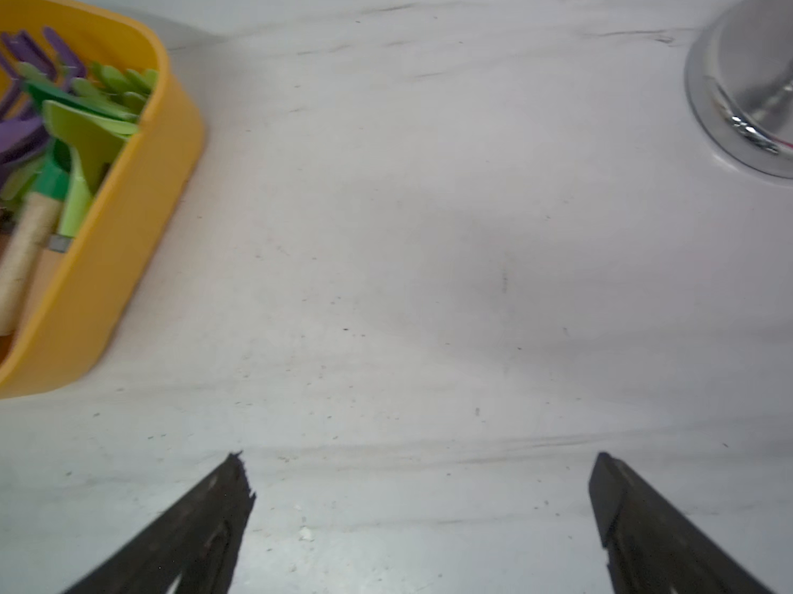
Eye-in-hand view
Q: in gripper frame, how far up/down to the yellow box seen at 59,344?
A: 0.038 metres down
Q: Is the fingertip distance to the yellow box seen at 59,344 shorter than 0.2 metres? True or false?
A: False
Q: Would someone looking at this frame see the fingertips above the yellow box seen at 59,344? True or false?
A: False
